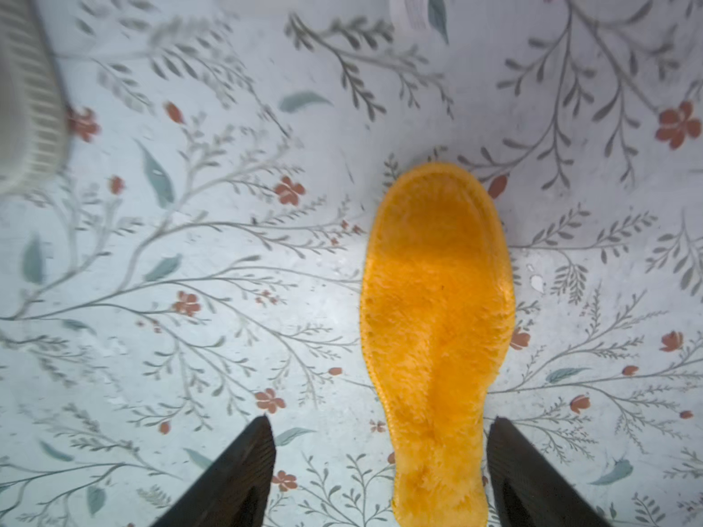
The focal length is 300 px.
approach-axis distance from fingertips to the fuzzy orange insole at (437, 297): 3 in
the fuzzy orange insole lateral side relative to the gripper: Right
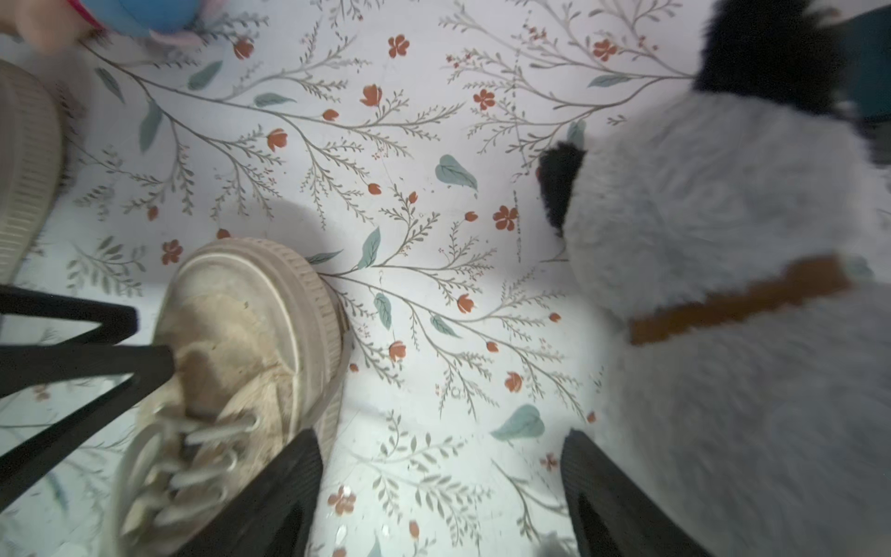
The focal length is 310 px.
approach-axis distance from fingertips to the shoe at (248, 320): 3 in
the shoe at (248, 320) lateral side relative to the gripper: Left
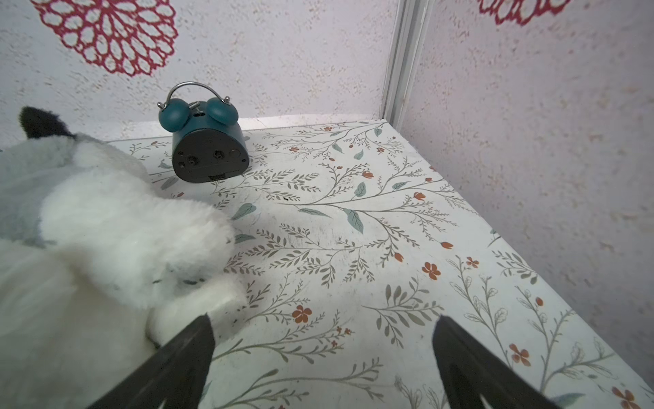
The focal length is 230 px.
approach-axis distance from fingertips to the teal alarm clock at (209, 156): 8 in
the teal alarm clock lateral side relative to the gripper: Left
